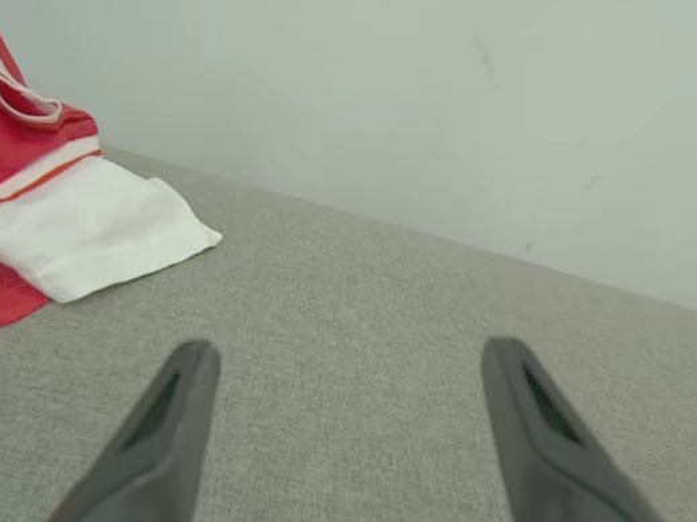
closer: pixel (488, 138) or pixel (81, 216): Pixel (81, 216)
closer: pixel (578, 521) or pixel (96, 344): Pixel (578, 521)
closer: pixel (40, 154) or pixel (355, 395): Pixel (355, 395)
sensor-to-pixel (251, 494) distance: 20.4 cm
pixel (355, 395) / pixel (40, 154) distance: 18.1 cm
